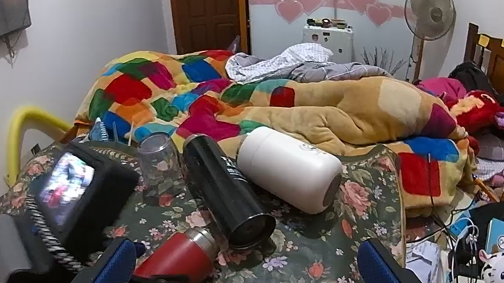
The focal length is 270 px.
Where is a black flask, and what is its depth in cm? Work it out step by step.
Position in the image: (229, 192)
Endpoints: (205, 205), (243, 177)
Apparent span = sqrt((243 - 205)^2 + (205 - 177)^2) = 47 px
Real span ≈ 6.1 cm
Depth = focal length * real span / apparent span = 270 * 6.1 / 47 = 35.0 cm
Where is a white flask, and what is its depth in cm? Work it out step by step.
Position in the image: (291, 169)
Endpoints: (276, 196), (300, 141)
Apparent span = sqrt((300 - 276)^2 + (196 - 141)^2) = 60 px
Real span ≈ 8.0 cm
Depth = focal length * real span / apparent span = 270 * 8.0 / 60 = 36.0 cm
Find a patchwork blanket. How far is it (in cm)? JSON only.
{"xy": [252, 103], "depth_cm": 84.4}
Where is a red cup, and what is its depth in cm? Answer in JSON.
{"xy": [175, 261], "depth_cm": 25.3}
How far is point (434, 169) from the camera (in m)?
0.51
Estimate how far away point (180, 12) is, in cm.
254.9
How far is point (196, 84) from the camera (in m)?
1.02
